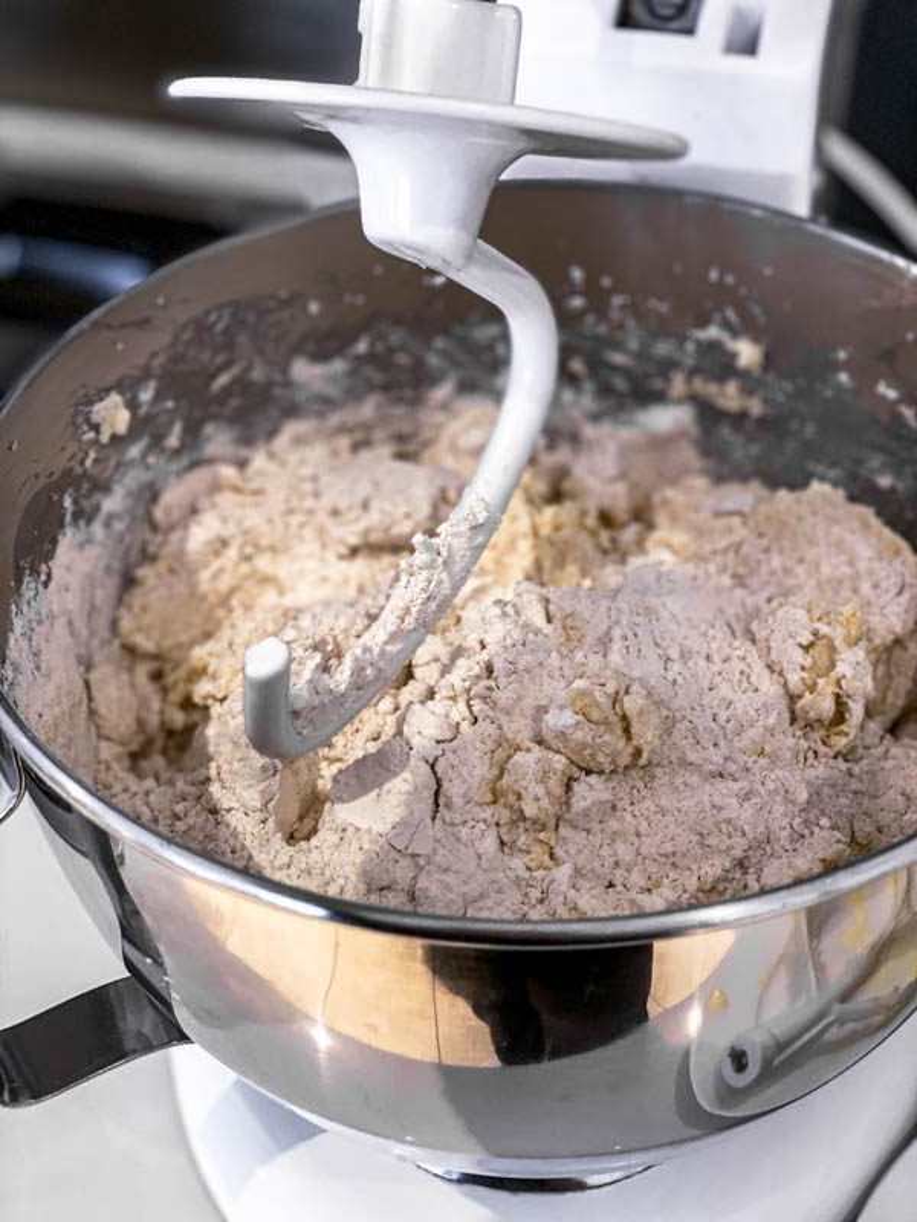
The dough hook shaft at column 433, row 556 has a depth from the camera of 0.403 meters.
